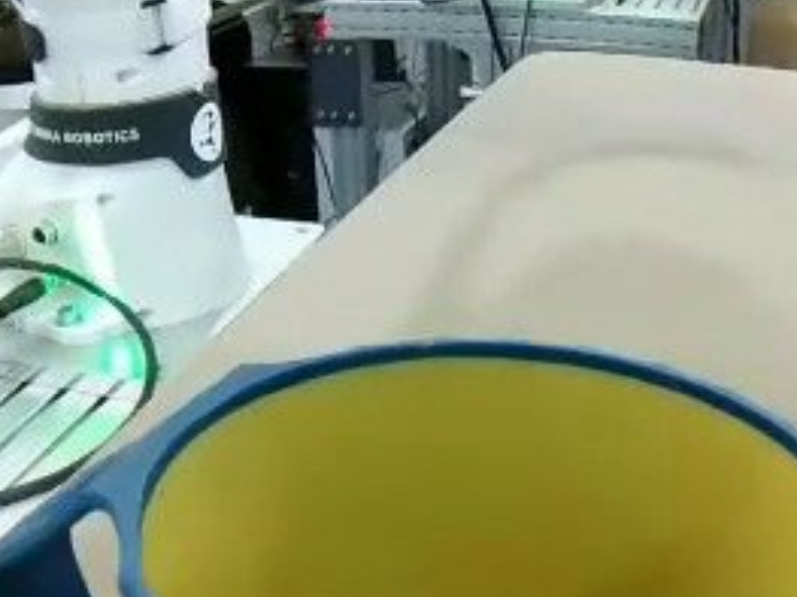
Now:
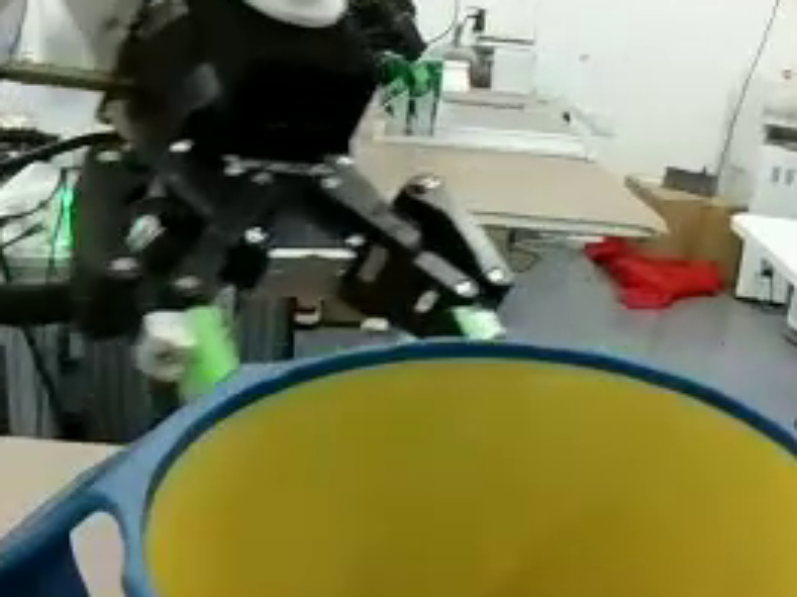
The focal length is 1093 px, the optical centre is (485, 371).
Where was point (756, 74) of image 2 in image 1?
out of view
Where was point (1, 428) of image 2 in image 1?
hidden
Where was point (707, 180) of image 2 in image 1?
out of view
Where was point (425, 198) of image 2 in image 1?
out of view
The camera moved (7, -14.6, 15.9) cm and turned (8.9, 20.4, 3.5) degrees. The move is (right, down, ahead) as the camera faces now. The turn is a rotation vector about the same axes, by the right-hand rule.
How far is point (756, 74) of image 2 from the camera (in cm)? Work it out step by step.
In image 1: out of view, so can't triangulate
Depth by eye: about 451.4 cm
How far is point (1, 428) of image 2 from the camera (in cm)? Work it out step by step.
In image 1: hidden, so can't triangulate
Depth by eye: about 211.1 cm
